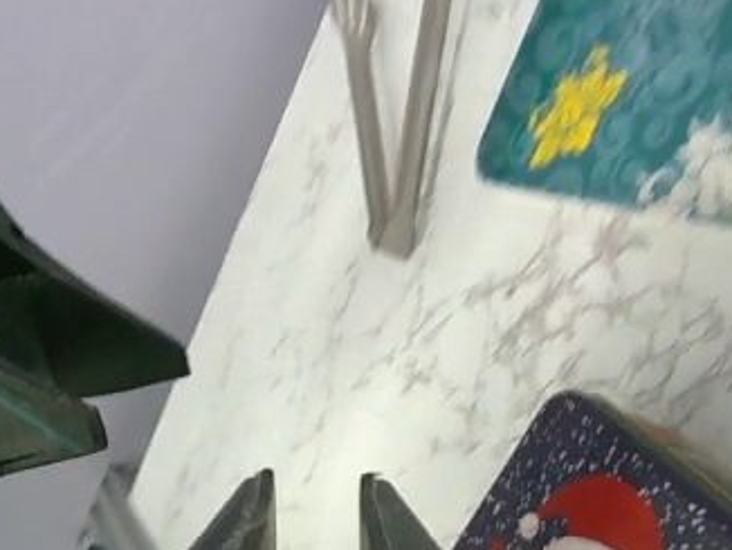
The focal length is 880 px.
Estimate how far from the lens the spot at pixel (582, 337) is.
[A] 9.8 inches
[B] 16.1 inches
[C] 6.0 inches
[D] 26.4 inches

B

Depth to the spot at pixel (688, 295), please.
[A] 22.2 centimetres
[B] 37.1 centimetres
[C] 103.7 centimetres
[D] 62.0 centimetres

B

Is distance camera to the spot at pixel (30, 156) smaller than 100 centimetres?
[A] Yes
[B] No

A

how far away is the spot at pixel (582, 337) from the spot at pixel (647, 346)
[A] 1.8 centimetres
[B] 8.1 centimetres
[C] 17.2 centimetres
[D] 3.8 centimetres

D

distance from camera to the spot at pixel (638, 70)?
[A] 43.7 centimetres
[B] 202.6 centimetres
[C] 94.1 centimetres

A

